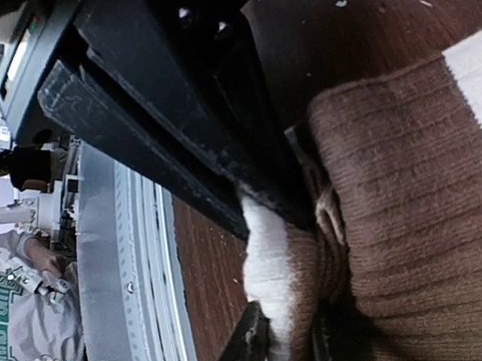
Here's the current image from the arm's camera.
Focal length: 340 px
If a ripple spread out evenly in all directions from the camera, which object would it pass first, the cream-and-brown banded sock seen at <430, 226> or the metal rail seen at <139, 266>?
the cream-and-brown banded sock
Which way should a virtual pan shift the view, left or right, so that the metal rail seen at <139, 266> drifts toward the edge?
right
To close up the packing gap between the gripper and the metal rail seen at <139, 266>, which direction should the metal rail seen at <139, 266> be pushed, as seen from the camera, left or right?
right
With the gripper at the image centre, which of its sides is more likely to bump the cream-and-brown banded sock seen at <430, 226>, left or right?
right
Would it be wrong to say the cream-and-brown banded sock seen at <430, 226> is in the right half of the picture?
no
